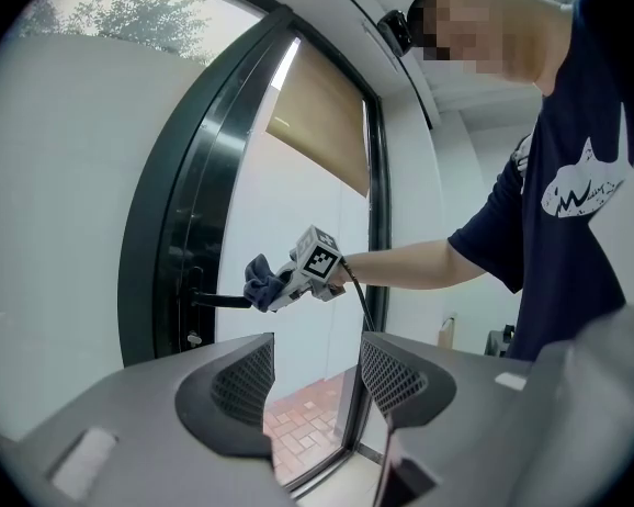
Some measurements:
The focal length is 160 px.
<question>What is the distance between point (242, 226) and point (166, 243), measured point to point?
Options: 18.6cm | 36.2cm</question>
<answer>18.6cm</answer>
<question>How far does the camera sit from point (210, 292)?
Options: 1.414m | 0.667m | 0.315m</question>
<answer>0.315m</answer>
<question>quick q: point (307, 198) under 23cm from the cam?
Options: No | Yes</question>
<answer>No</answer>
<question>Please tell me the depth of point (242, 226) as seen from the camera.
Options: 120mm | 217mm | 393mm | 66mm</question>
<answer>393mm</answer>
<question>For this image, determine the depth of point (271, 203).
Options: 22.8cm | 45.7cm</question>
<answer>45.7cm</answer>
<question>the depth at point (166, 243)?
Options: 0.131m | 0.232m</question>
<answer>0.232m</answer>
